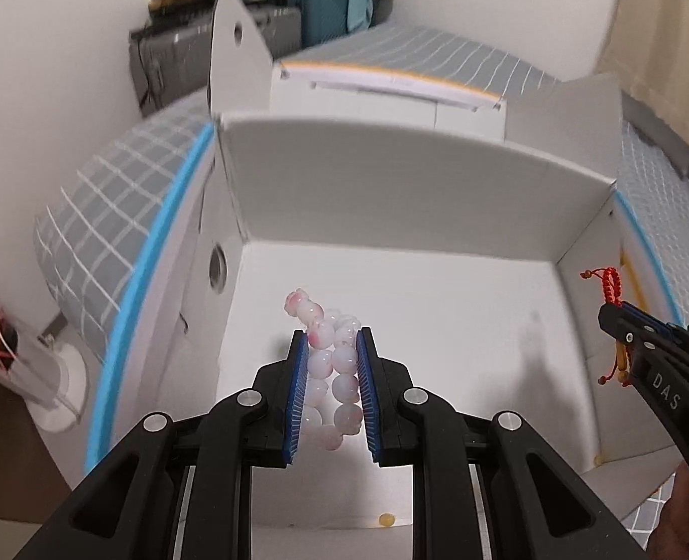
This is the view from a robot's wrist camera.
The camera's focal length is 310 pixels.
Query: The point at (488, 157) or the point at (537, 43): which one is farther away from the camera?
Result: The point at (537, 43)
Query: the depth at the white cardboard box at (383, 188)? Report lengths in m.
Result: Roughly 0.212 meters
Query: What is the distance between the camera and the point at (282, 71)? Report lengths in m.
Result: Roughly 0.339 meters
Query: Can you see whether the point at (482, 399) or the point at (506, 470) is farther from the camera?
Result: The point at (482, 399)
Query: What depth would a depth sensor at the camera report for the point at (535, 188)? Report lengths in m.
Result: Roughly 0.205 meters
